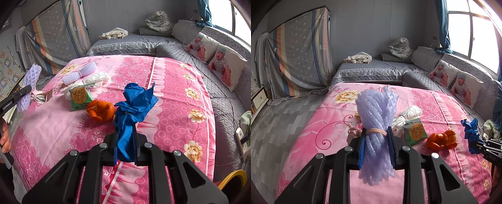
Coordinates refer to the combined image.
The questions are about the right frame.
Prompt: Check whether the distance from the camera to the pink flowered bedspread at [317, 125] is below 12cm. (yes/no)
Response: No.

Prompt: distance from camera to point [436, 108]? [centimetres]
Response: Its depth is about 37cm.

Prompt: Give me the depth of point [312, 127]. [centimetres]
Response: Close to 26cm.

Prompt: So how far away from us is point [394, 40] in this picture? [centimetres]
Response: It's 183cm away.

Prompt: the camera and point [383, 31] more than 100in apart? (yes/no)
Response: No.

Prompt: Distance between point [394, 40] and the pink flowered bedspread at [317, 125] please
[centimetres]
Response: My estimate is 231cm.

